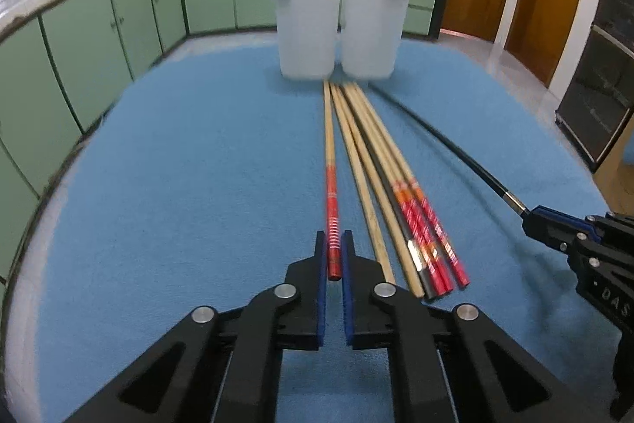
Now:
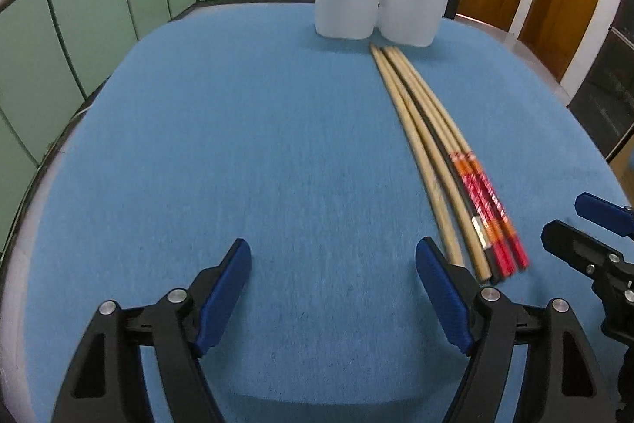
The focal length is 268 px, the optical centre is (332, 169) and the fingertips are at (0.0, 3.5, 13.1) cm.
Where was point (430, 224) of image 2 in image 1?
[367, 248]
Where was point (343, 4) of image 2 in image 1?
[301, 47]
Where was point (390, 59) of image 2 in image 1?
[346, 96]
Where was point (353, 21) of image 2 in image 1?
[312, 61]
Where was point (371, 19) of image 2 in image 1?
[331, 57]
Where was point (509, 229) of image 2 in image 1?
[447, 250]
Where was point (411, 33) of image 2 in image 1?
[371, 66]
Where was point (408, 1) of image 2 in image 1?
[365, 37]
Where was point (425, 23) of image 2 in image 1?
[384, 55]
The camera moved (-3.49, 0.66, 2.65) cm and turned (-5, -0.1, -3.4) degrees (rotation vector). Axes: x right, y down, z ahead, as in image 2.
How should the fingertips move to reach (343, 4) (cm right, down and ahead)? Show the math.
In image 1: (301, 47)
Lens distortion: too large to triangulate
Depth ≈ 22.9 cm
Right of the camera ≈ 1.1 cm
Down from the camera ≈ -16.4 cm
From the fingertips = (right, down, depth) − fingertips = (1.1, -16.4, 22.9) − (0.0, 3.5, 13.1) = (1.1, -19.9, 9.8) cm
If I closed now, would that point be between the fingertips? no
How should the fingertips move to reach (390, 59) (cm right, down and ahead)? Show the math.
In image 1: (346, 96)
Lens distortion: too large to triangulate
Depth ≈ 24.3 cm
Right of the camera ≈ 5.6 cm
Down from the camera ≈ -10.7 cm
From the fingertips = (right, down, depth) − fingertips = (5.6, -10.7, 24.3) − (0.0, 3.5, 13.1) = (5.6, -14.2, 11.2) cm
If I closed now, would that point be between the fingertips? no
